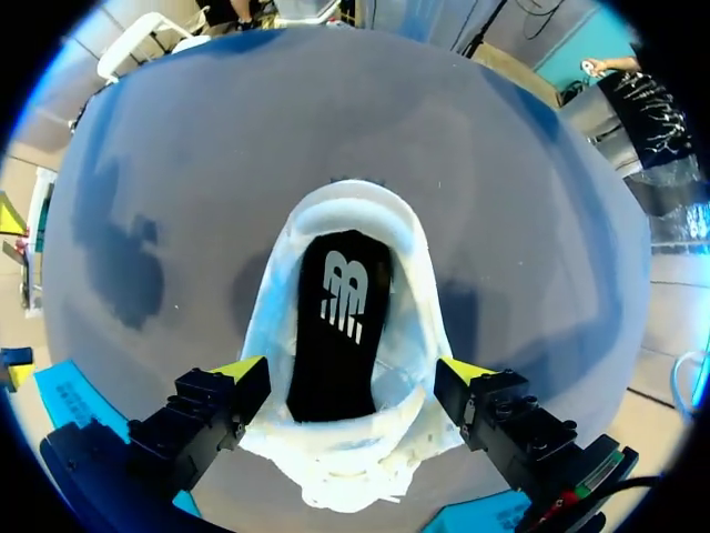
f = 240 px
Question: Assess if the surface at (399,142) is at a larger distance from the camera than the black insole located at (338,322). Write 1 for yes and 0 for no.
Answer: 1

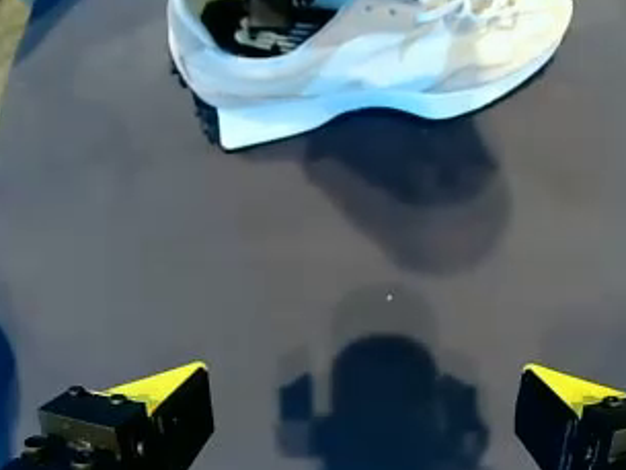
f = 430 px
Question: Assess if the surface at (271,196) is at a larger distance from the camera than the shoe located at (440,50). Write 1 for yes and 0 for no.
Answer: 1

